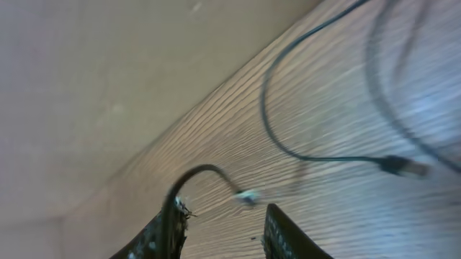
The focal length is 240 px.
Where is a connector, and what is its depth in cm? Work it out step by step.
Pixel: (399, 165)
Opposite edges: (401, 176), (405, 158)
Span in pixels = sqrt((405 - 401)^2 + (176 - 158)^2) = 18 px
Actual span ≈ 1.5 cm
Distance from the camera = focal length * actual span / span in pixels = 240 * 1.5 / 18 = 20.0 cm
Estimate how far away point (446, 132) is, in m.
0.171
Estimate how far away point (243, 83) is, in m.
0.309
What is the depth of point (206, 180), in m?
0.349
